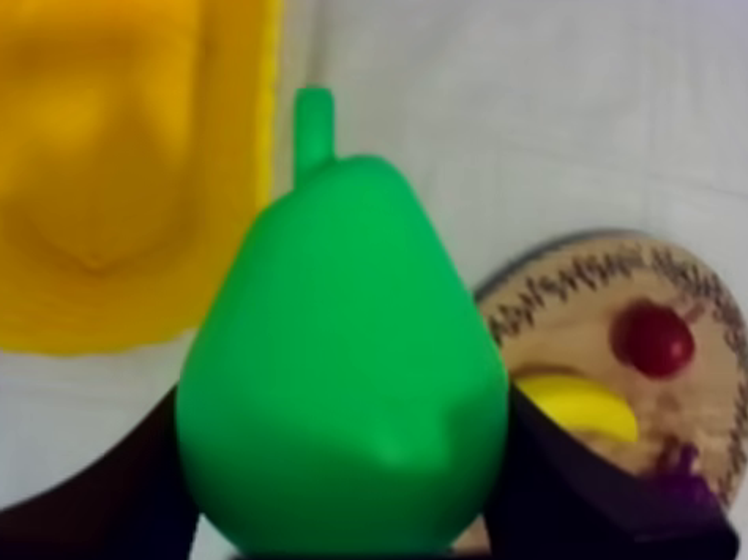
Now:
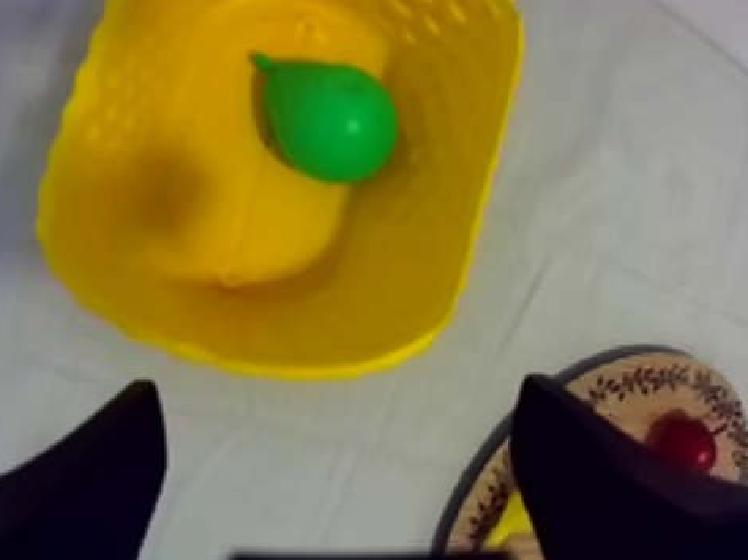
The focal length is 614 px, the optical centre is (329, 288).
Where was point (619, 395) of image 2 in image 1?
[559, 294]
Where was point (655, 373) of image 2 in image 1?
[599, 260]
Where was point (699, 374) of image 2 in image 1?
[656, 253]
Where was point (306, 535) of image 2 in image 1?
hidden
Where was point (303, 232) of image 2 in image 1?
[153, 193]
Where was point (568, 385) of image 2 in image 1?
[490, 293]
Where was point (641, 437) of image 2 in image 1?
[601, 338]
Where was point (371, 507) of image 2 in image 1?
hidden
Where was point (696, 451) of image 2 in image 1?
[669, 346]
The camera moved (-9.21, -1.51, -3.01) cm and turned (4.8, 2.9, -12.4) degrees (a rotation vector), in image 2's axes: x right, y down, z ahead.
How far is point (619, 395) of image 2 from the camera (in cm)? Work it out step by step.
Match in image 1: (559, 294)
Lens distortion: too large to triangulate
Depth ≈ 40.8 cm
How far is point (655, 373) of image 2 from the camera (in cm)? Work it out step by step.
Match in image 1: (599, 260)
Lens distortion: too large to triangulate
Depth ≈ 41.1 cm
